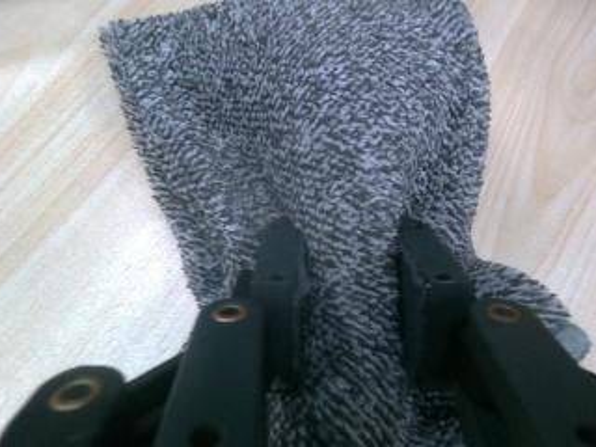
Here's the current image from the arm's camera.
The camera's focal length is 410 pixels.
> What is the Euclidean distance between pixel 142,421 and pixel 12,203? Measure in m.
0.085
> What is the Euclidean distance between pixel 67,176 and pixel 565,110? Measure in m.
0.174
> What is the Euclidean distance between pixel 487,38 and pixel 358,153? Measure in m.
0.105
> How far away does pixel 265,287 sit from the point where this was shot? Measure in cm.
7.4
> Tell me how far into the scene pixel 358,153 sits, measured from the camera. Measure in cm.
9.2
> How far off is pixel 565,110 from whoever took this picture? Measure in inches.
5.9
